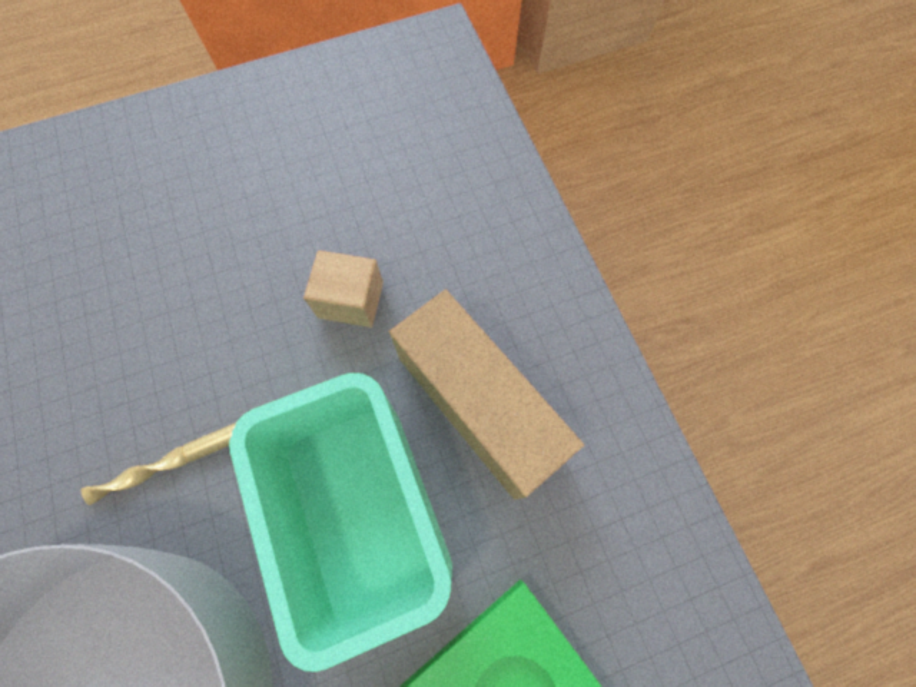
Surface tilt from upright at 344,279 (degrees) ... 90 deg
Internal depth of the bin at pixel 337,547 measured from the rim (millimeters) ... 62 mm
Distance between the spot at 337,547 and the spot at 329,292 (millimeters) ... 141 mm
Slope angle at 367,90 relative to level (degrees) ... 0 deg
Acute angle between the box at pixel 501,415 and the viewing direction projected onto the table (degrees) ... 40 deg
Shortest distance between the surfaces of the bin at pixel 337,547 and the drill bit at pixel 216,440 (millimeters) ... 12 mm
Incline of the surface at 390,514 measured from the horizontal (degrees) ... 0 deg
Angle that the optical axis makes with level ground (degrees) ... 72 deg
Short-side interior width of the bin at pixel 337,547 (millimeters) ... 60 mm
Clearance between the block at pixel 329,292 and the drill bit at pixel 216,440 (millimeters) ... 67 mm
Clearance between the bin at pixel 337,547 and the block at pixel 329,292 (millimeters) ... 48 mm
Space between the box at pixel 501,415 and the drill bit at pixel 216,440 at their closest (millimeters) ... 86 mm
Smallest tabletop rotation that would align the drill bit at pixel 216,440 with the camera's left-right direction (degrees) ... 24 deg
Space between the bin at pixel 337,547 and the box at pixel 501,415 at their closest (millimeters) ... 21 mm
